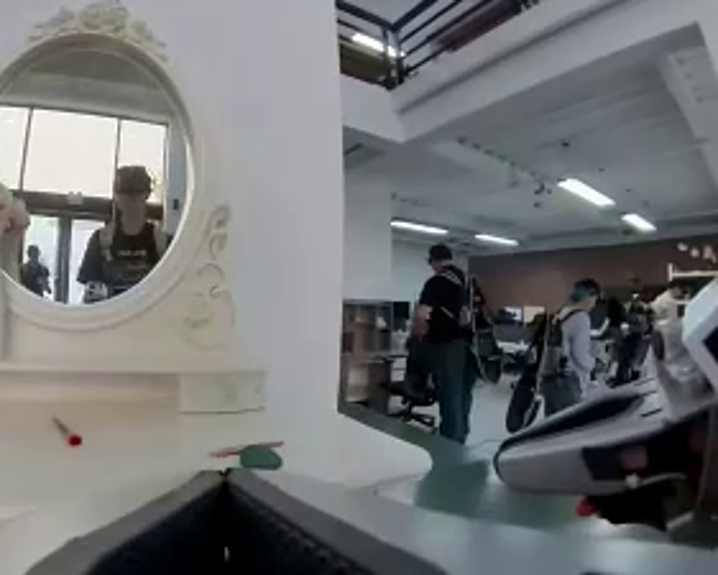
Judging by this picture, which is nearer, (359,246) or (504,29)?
(504,29)

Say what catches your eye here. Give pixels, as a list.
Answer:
- oval mirror (88, 172)

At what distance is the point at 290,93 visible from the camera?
0.92m

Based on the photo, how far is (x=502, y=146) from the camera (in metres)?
4.18

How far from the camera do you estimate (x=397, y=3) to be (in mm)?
3461

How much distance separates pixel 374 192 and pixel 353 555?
196.12 inches

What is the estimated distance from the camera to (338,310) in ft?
3.30

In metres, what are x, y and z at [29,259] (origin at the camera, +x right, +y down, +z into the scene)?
(-0.610, -0.058, 0.545)

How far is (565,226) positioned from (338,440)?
21.464ft

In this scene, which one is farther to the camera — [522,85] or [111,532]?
[522,85]

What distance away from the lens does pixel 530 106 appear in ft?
9.09

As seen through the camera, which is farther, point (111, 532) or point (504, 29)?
point (504, 29)

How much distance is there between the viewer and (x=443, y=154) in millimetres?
3871

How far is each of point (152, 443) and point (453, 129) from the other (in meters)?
3.38

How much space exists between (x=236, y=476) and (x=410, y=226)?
17.360 ft

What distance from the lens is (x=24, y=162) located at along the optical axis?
53.6cm

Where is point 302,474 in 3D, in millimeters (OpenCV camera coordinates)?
(-58, 228, 443)

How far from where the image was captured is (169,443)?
465 mm
